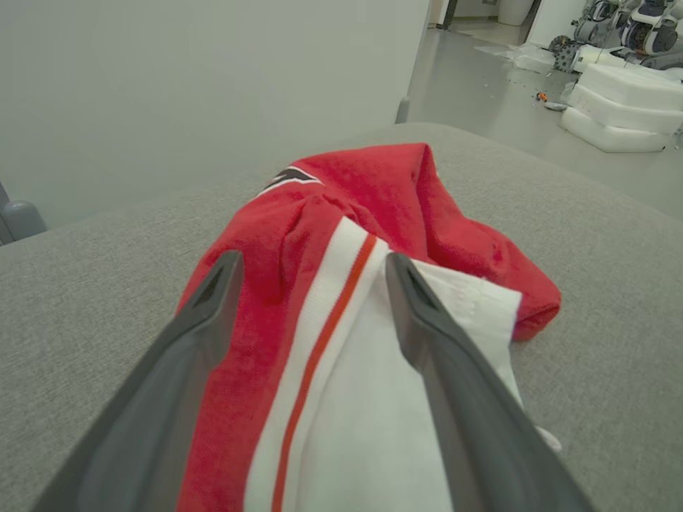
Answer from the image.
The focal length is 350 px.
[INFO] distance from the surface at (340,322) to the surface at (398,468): 4.4 cm
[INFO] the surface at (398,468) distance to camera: 10.2 cm
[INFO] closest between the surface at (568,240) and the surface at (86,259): the surface at (86,259)
